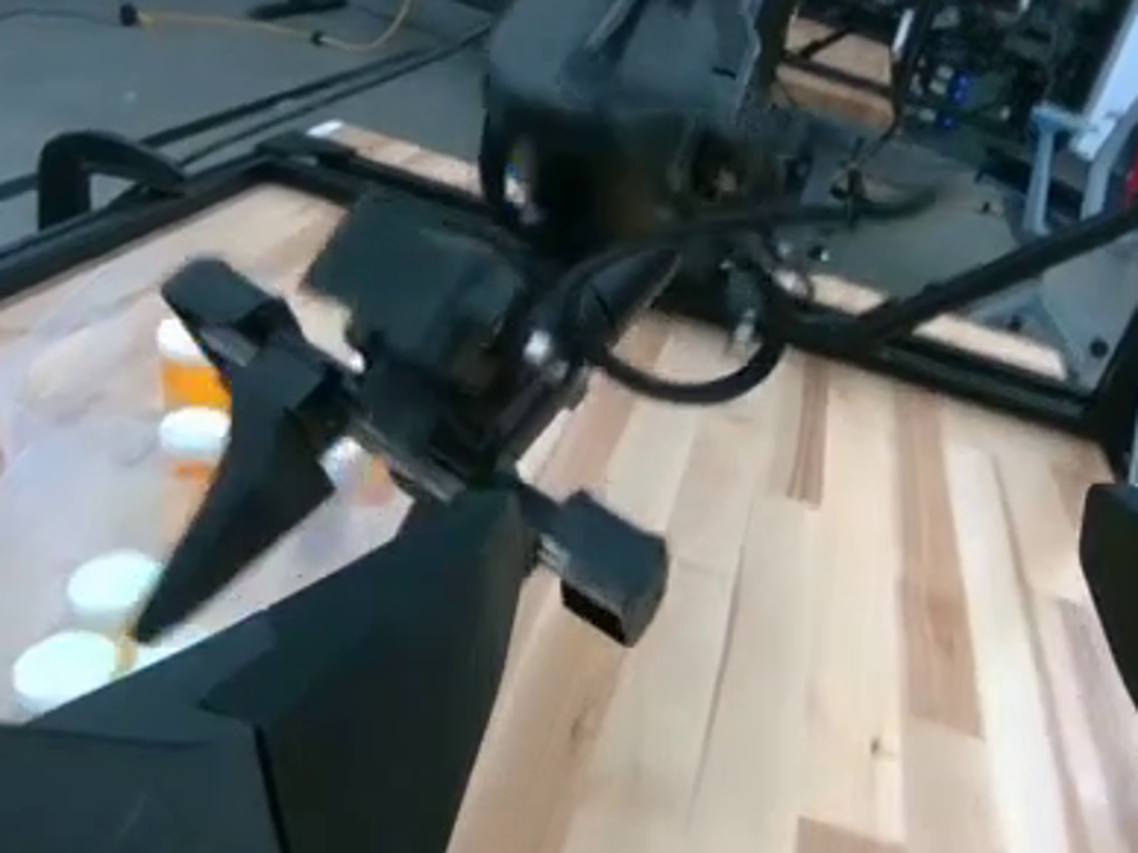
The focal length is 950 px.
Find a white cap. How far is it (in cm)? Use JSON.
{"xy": [109, 584], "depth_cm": 31.2}
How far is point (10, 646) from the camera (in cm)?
35.8
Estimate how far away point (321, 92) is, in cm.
352.2
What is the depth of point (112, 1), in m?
3.790
